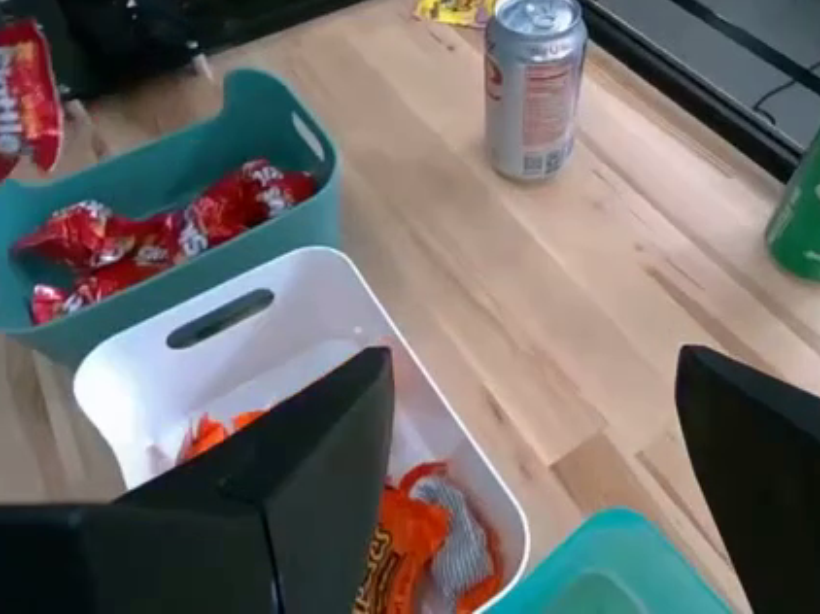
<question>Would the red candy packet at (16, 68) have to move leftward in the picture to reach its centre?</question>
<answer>no</answer>
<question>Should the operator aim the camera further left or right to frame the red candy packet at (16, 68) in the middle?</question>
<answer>left</answer>
